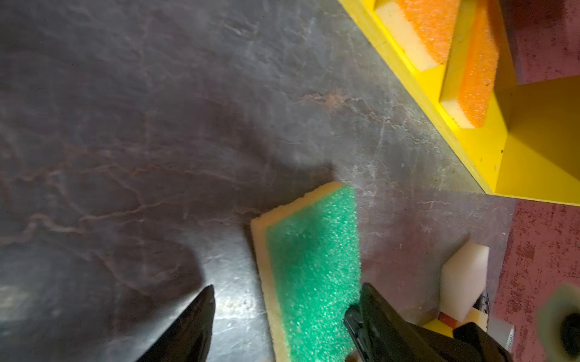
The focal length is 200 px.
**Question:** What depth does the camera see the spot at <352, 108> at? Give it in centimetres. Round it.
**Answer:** 15 cm

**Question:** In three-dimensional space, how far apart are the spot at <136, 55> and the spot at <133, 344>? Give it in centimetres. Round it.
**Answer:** 11 cm

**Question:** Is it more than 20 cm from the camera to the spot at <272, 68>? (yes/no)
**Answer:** no

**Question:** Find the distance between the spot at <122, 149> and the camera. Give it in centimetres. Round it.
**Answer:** 8 cm

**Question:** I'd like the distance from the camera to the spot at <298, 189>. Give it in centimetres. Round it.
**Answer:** 13 cm

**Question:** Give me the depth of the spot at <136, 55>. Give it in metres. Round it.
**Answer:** 0.08 m

